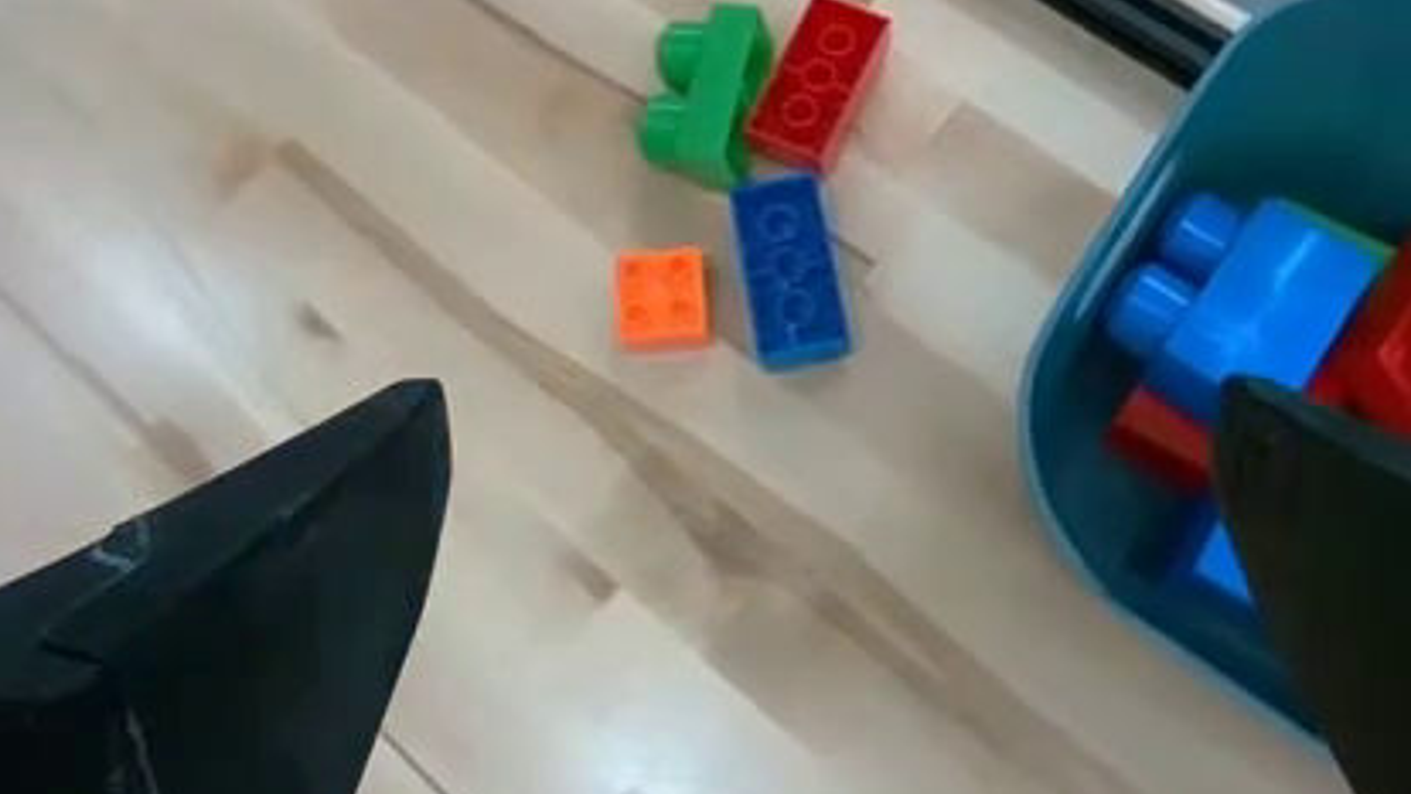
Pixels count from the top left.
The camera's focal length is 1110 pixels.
<question>Before I do anything, I need to know how wide the blue block seen at [782, 236] is.
A: 0.097 m B: 0.032 m C: 0.056 m</question>
<answer>B</answer>
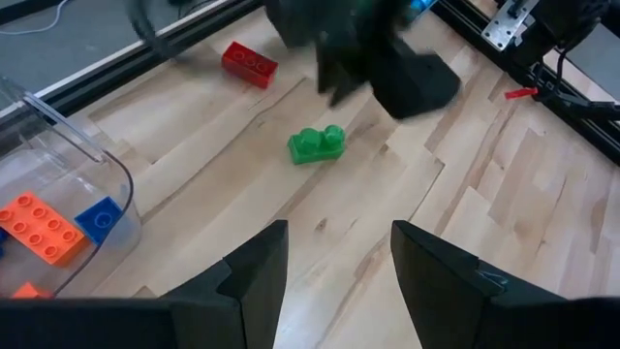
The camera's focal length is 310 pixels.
<question>Before I do anything, I need to know how wide the green block seen at [315, 145] is.
A: 0.078 m B: 0.039 m</question>
<answer>B</answer>
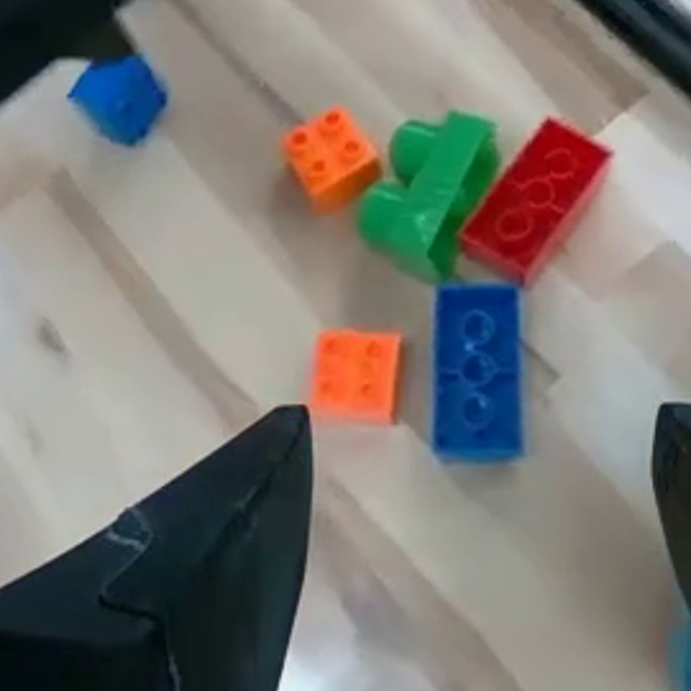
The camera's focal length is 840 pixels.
<question>Before I do anything, I need to know how wide the red block seen at [543, 188] is.
A: 0.034 m B: 0.016 m C: 0.072 m D: 0.151 m</question>
<answer>A</answer>
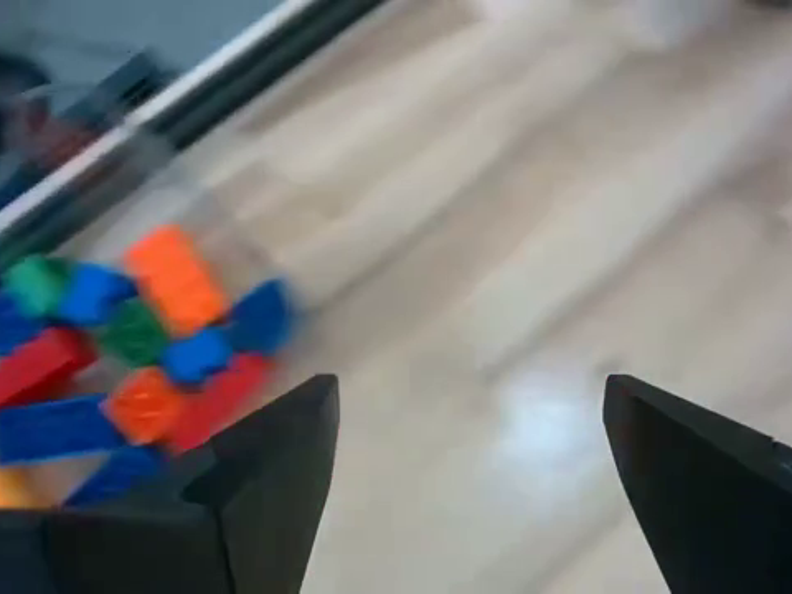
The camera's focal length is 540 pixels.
<question>Before I do anything, I need to know how wide the small green studded block seen at [132, 337] is.
A: 0.066 m B: 0.038 m</question>
<answer>B</answer>
